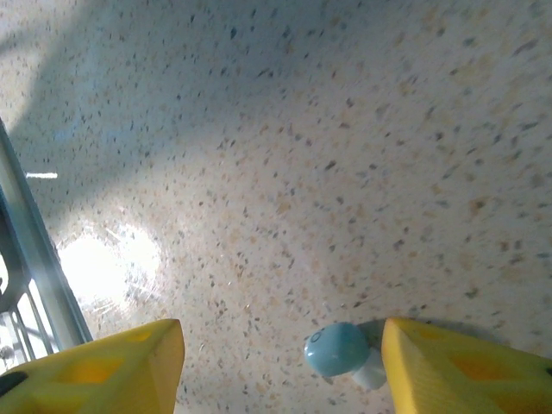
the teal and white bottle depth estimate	11cm
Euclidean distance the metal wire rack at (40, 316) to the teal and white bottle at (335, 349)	24cm
